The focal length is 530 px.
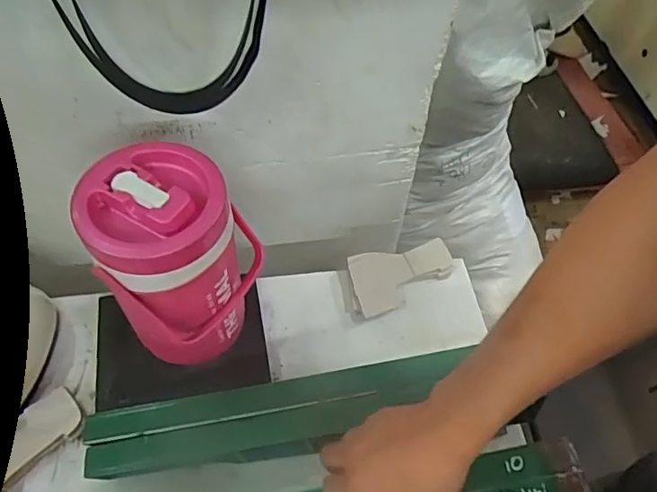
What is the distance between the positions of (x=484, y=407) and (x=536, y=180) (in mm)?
1423

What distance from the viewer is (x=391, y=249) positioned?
97.2cm

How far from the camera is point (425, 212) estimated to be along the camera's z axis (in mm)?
1227

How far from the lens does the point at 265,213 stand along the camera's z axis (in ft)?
2.742

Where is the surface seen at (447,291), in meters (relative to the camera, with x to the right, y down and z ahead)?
(0.165, 0.063, 0.730)

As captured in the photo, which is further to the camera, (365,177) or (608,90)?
(608,90)

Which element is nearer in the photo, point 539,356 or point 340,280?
point 539,356

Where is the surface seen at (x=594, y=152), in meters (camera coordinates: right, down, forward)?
(0.843, -0.297, 1.669)

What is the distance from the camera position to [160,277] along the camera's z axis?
46.8 centimetres

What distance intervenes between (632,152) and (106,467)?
1.754 metres

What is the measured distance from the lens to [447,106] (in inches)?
31.53

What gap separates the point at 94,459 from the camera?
0.560 m

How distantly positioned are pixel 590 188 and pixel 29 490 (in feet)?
5.593

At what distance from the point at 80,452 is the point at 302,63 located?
510 millimetres

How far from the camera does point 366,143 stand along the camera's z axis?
74.5cm

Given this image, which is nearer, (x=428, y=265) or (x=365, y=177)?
(x=428, y=265)

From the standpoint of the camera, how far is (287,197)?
807 millimetres

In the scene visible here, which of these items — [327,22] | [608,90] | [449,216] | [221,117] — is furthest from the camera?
[608,90]

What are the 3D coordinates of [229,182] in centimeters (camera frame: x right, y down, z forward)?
(-14.4, -9.2, 76.6)

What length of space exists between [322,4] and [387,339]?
40.8cm

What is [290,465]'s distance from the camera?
591 mm

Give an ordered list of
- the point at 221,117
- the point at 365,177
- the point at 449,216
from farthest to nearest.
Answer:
the point at 449,216, the point at 365,177, the point at 221,117

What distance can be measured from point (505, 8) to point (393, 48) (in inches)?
6.68
